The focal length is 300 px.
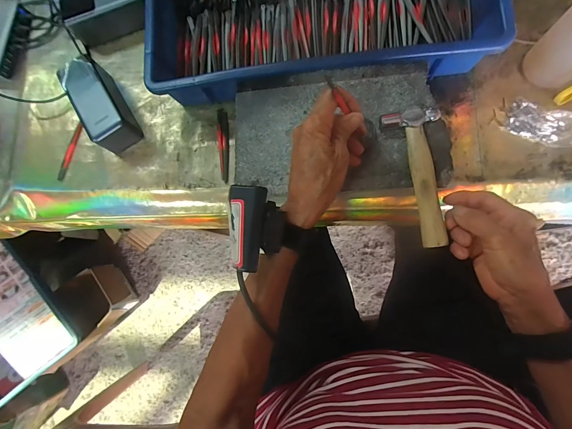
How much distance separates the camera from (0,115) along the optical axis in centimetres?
49.0

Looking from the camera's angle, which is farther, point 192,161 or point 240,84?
point 192,161

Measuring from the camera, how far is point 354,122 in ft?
0.927

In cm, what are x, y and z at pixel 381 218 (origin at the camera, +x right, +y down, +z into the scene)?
(13.2, 0.6, 42.2)

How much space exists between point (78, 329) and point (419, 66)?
36.91 inches

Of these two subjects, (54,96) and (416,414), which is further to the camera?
(54,96)

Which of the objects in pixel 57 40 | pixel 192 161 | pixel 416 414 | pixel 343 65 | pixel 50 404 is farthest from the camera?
pixel 50 404

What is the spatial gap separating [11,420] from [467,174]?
45.25 inches

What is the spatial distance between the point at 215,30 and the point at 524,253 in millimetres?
441

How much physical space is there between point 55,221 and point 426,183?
525mm

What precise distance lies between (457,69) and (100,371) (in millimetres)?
1174

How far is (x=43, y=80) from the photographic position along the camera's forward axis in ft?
1.530

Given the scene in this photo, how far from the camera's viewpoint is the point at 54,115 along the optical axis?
45.7 cm

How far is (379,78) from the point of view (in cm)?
35.7

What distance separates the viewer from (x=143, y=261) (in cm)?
97.1

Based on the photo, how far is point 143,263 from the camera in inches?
38.18

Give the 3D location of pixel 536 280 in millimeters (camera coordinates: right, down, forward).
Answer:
(213, 56, 262)

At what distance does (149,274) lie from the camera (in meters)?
0.966

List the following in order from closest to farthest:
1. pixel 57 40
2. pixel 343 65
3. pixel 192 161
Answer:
pixel 343 65 → pixel 192 161 → pixel 57 40

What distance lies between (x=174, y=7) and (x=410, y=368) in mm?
536

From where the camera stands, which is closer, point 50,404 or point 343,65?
point 343,65

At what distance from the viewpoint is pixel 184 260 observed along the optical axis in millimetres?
963

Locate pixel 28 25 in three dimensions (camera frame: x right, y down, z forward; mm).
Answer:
(-419, -308, 486)
